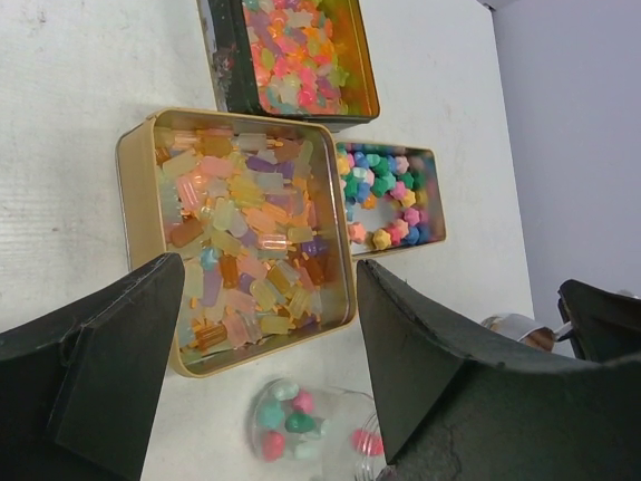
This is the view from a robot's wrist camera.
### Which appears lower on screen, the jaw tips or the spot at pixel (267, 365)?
The spot at pixel (267, 365)

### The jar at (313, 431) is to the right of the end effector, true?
Yes

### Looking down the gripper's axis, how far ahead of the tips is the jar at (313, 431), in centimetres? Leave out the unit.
1.5

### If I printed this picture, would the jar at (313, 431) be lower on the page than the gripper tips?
Yes

